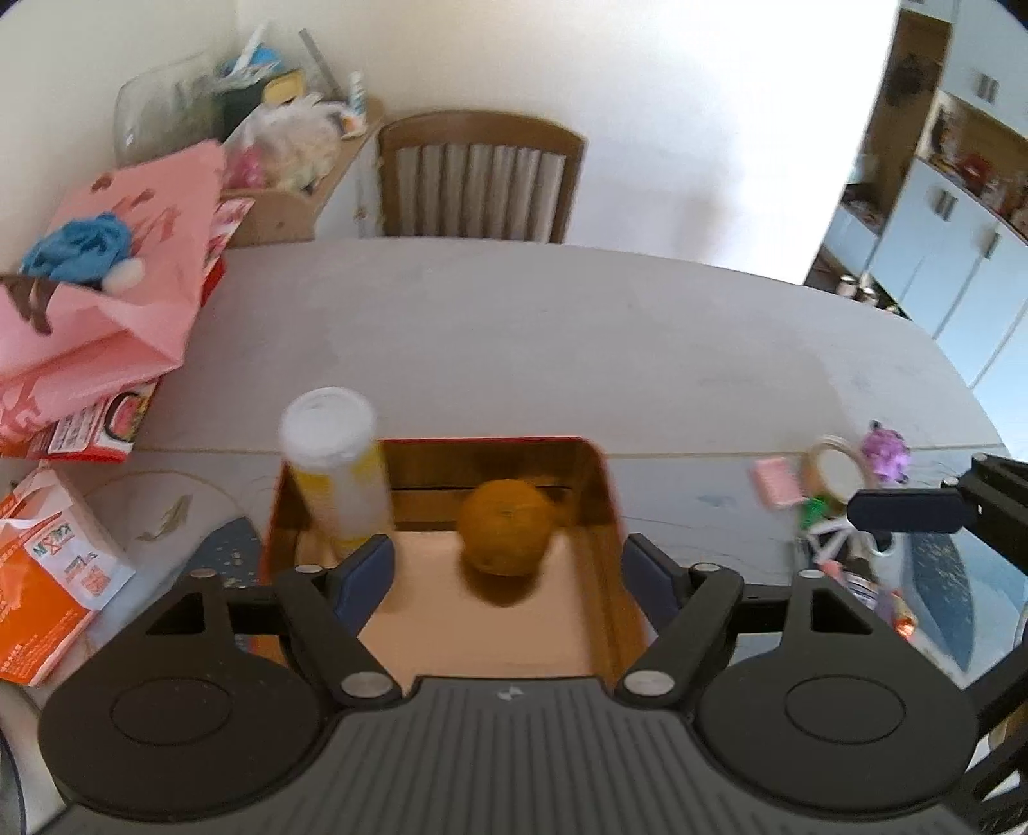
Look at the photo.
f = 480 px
After a left-right mirror of this image, would the tape roll sit in the right or left half?
Answer:
left
Seen from the camera, does reaching the tape roll from its right put the hand between the white-capped yellow tube and the tape roll?
Answer:
no
In a per-half count of items, which half's total, left or right, does the white-capped yellow tube add to?
Answer:
left
Under the rule 'ignore the tape roll unless it is the nearer of it and the white-capped yellow tube to the lens', is the tape roll ignored?
Answer:
yes
